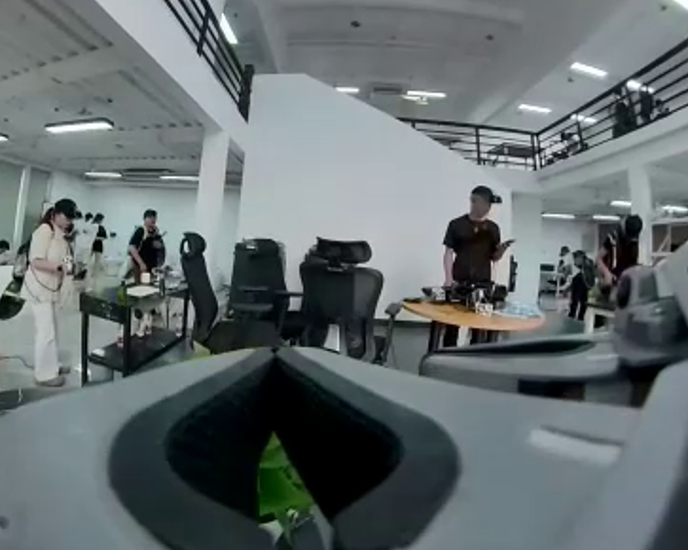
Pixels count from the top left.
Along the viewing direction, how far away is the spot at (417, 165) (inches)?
180 in
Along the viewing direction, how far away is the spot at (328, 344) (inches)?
72 in
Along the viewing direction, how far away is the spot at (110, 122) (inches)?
89 in
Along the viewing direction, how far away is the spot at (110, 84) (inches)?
75 in
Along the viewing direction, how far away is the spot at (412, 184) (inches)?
180 in
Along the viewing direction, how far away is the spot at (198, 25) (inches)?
81 in
